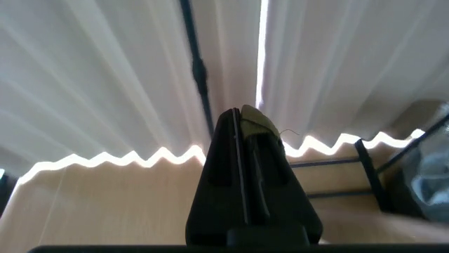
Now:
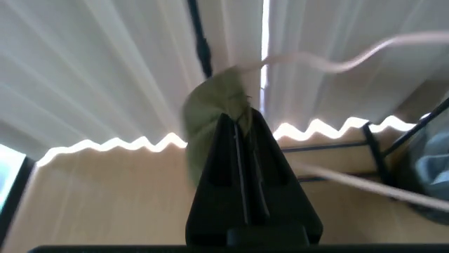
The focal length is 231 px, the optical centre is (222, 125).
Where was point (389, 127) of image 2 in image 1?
[381, 143]
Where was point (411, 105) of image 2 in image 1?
[401, 123]
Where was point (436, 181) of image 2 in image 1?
[431, 202]
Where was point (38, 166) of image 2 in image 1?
[19, 183]
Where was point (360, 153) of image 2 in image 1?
[353, 170]
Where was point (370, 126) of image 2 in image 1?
[363, 142]
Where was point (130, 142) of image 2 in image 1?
[119, 157]
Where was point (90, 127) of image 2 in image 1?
[78, 143]
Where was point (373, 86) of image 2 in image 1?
[366, 104]
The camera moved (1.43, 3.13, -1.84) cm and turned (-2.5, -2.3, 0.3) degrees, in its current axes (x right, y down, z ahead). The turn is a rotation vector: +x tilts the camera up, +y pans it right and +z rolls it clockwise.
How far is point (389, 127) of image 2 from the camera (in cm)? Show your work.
Match in image 1: (381, 143)
Lens distortion: small
Without the rotation = (381, 143) rotated by (2.5, 2.3, -0.3) degrees = (395, 132)
Disparity in x = 395 - 389 = 6 px, too small to triangulate
Depth by eye ~ 121.0 cm
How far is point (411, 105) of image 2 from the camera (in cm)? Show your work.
Match in image 1: (401, 123)
Lens distortion: small
Without the rotation = (401, 123) rotated by (2.5, 2.3, -0.3) degrees = (417, 112)
Disparity in y = 112 - 105 = 7 px, too small to triangulate
Depth by eye ~ 106.7 cm
